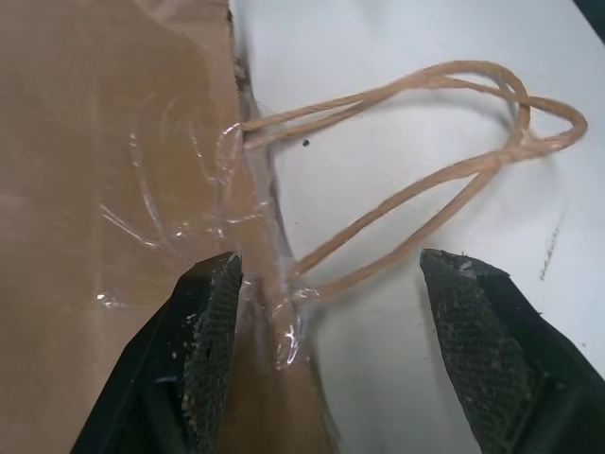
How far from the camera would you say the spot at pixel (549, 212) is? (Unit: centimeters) 12.3
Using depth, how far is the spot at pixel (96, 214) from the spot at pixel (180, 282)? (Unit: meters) 0.057
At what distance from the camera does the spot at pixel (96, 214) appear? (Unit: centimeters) 11.7
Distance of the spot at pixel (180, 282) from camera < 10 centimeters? Yep.
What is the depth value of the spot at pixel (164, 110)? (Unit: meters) 0.130
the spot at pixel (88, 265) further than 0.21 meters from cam Nope.
